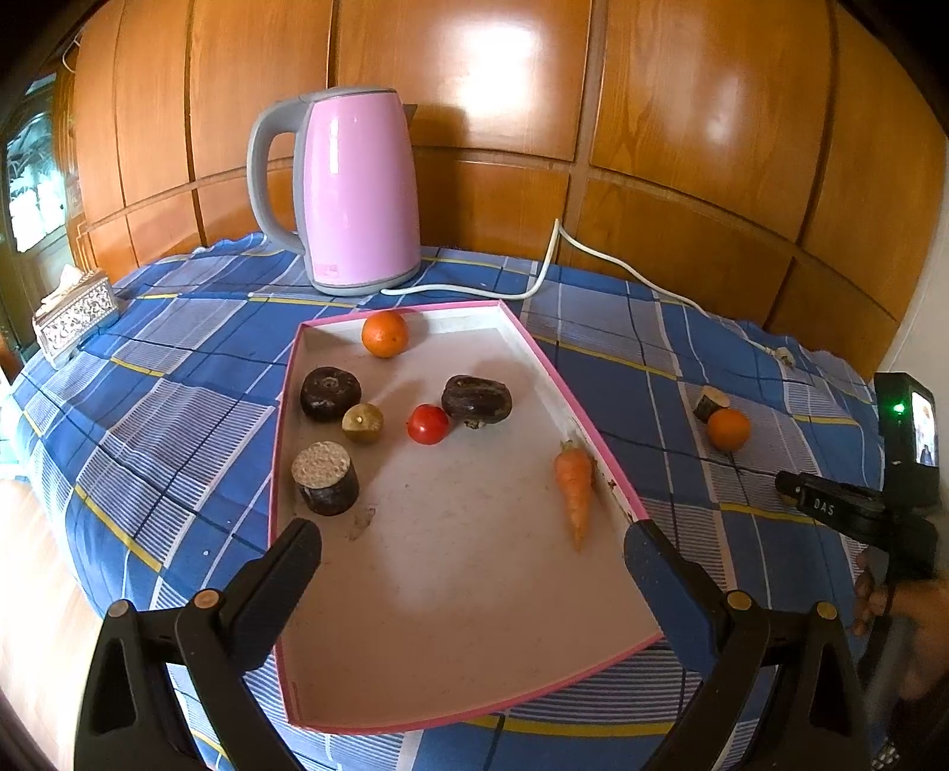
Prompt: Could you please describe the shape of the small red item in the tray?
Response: Round, like a ball

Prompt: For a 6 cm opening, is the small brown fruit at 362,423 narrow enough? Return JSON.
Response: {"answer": true}

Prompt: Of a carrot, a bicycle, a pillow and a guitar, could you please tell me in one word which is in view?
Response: Carrot

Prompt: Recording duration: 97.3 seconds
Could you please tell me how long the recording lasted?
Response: The recording lasted 97.3 seconds.

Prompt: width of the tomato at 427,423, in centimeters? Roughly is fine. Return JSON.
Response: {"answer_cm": 3}

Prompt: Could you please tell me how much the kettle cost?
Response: I'm sorry, but I can't tell the kettle's price from the photo.

